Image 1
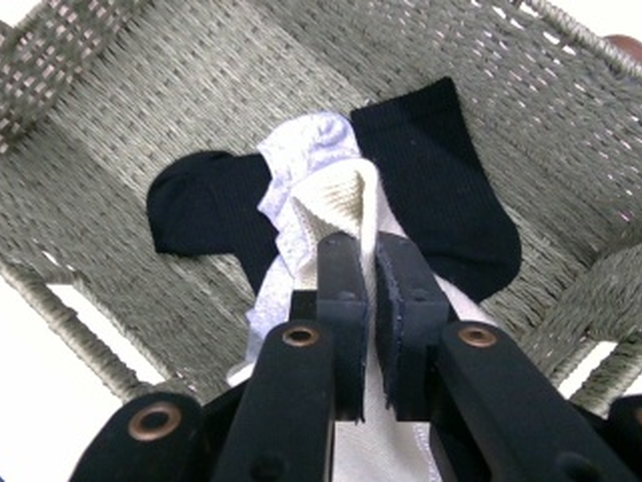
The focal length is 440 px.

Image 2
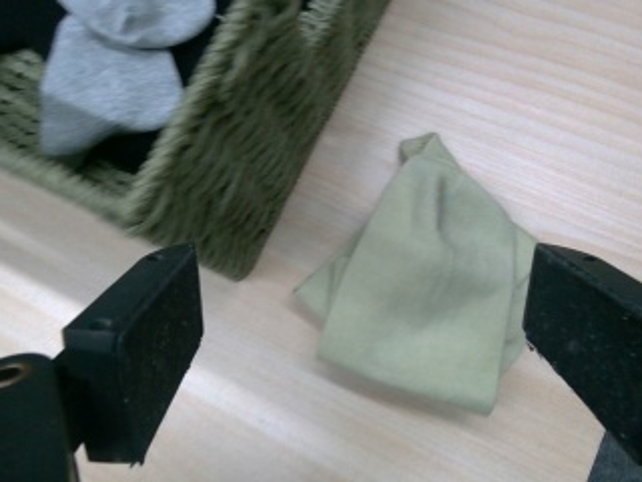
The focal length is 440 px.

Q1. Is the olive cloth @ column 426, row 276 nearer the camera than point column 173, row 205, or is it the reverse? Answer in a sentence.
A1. Comparing the olive cloth @ column 426, row 276 with point column 173, row 205, the nearer to the camera is point column 173, row 205.

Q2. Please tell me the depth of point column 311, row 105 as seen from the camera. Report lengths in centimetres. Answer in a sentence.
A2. The camera is separated from point column 311, row 105 by 20.0 cm.

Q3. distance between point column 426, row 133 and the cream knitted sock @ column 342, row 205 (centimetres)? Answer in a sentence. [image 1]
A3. From point column 426, row 133 to the cream knitted sock @ column 342, row 205 it is 18.4 cm.

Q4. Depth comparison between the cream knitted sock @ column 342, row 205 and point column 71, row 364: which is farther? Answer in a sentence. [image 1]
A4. From the camera's viewpoint, the farther of the cream knitted sock @ column 342, row 205 and point column 71, row 364 is point column 71, row 364.

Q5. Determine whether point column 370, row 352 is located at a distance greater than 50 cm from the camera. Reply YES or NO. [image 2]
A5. NO

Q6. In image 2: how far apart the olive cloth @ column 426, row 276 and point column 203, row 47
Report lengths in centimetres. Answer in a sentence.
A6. distance from the olive cloth @ column 426, row 276 to point column 203, row 47 is roughly 17.3 cm

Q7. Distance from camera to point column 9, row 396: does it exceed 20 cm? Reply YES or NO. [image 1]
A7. YES

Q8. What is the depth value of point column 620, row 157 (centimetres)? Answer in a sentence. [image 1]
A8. The camera is separated from point column 620, row 157 by 23.2 cm.

